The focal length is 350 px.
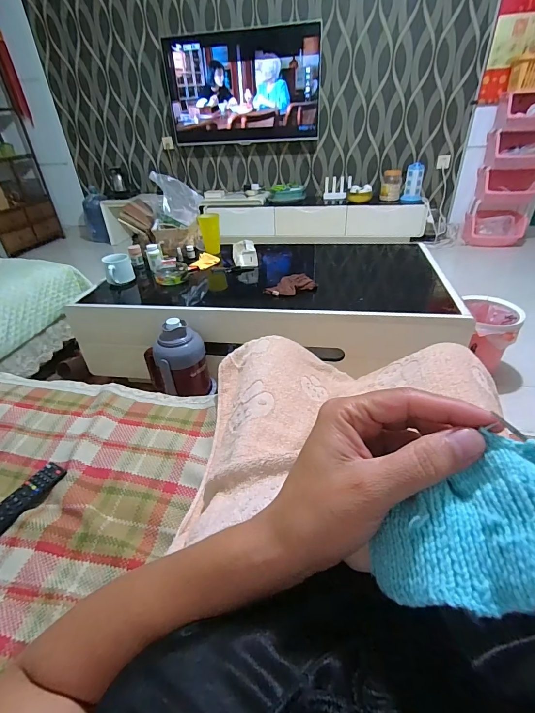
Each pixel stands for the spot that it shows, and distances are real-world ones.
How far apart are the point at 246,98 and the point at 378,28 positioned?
0.89m

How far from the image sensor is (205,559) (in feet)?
0.65

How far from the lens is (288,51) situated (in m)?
2.19

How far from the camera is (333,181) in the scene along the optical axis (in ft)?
8.54

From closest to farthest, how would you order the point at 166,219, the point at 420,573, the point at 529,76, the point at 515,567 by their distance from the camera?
the point at 515,567 → the point at 420,573 → the point at 166,219 → the point at 529,76

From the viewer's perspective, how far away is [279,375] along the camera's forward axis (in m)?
0.59

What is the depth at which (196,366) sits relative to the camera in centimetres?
104.9

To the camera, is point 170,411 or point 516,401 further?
point 516,401

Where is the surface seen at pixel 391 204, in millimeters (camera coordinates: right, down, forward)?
(877, -1076, 2452)

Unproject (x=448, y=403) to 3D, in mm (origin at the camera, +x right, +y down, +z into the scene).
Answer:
(92, 24, 176)

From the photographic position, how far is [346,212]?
256.6 centimetres

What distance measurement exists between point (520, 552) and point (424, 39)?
9.408 feet

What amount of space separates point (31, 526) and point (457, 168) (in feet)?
9.51

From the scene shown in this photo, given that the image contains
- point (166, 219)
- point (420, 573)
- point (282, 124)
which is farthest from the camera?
point (282, 124)

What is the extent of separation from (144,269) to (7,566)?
47.18 inches

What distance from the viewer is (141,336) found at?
1402 mm

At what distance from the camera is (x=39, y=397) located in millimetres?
723

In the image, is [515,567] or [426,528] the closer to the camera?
[515,567]

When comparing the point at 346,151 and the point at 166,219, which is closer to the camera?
the point at 166,219

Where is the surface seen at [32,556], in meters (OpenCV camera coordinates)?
(-0.317, 0.269, 0.467)

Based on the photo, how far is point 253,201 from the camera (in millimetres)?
2627

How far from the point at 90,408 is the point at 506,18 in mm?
2763

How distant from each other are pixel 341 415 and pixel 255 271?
4.103ft
